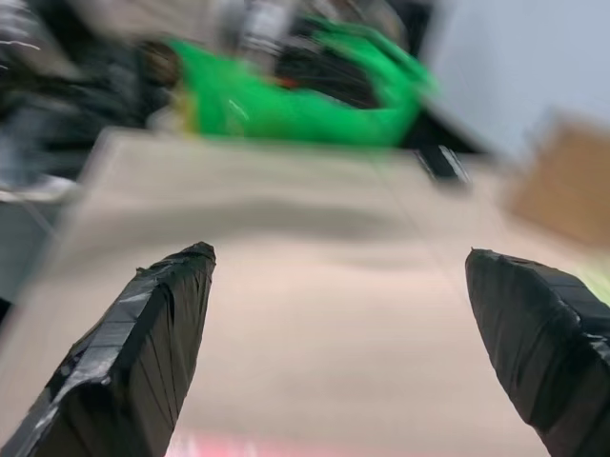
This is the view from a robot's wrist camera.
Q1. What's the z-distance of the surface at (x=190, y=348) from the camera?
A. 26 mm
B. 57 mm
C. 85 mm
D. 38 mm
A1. C

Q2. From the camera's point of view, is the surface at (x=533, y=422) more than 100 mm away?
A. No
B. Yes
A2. A

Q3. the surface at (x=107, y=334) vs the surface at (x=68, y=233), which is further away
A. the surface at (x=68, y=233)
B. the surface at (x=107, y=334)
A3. A

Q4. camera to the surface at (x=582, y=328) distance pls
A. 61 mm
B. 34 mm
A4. A

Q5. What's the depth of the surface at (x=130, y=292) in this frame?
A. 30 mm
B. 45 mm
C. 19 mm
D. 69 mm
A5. D

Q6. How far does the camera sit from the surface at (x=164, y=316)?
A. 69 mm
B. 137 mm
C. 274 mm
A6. A

